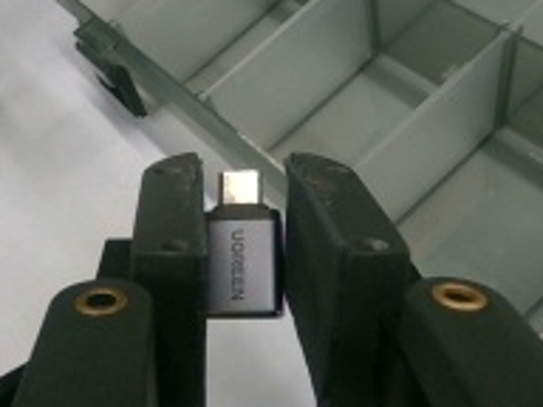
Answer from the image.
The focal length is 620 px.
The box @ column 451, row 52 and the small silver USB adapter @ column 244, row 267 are 0.118 meters apart.
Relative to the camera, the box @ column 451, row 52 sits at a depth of 0.184 meters.
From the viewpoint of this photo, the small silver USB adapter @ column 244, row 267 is 0.093 meters away.
